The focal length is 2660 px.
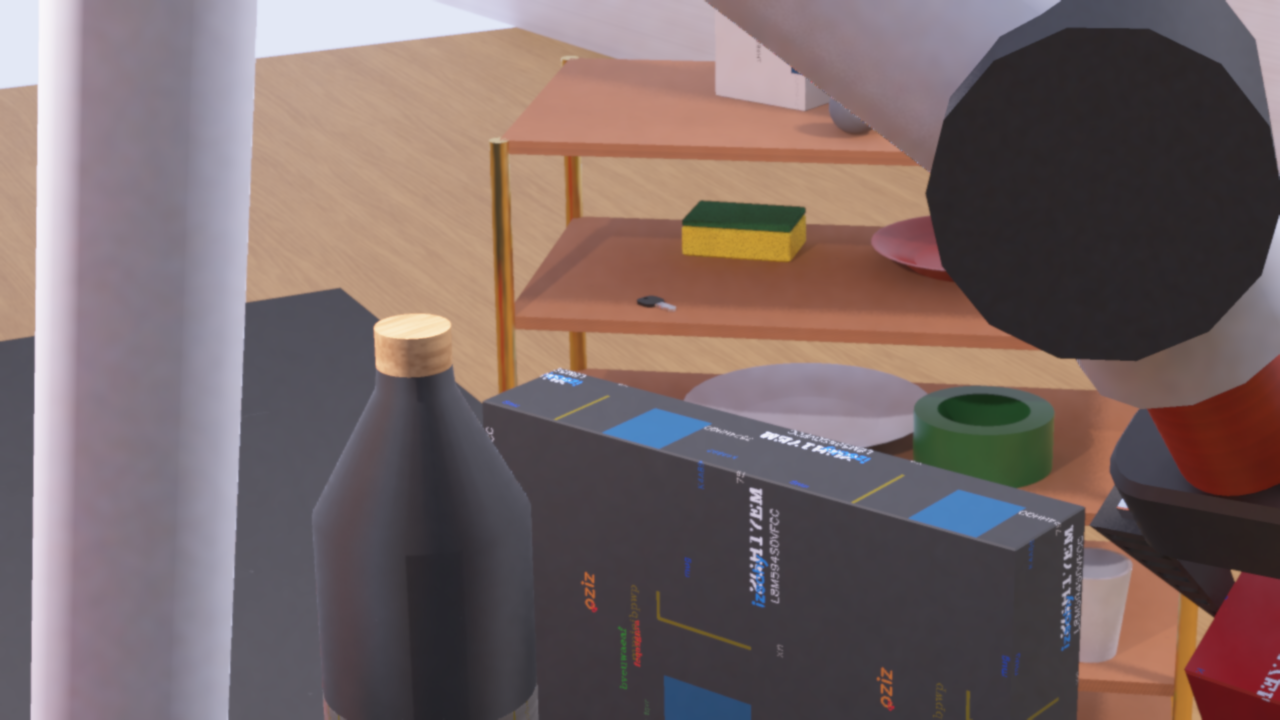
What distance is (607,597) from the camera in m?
1.285

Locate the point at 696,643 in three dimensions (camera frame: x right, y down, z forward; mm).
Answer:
(27, 134, 1256)

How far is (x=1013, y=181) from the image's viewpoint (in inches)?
27.54

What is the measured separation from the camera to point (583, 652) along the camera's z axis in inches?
51.44

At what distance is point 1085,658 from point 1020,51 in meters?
1.529

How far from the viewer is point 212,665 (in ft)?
3.088

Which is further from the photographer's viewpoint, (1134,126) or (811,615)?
(811,615)

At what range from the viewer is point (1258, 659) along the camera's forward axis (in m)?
0.854

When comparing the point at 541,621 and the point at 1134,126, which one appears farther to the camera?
the point at 541,621

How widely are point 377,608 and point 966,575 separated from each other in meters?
0.264

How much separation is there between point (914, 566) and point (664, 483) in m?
0.139

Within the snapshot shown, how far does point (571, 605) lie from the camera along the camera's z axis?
4.275 ft

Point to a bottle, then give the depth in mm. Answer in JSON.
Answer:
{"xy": [423, 552], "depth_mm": 1028}

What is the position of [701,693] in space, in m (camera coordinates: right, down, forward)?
(0.029, 0.159, 1.263)

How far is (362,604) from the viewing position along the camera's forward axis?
40.99 inches

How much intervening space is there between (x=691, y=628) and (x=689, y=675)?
0.025m

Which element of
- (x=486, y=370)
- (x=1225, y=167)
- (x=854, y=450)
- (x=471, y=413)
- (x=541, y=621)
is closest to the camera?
(x=1225, y=167)

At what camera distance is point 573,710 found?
1323 mm
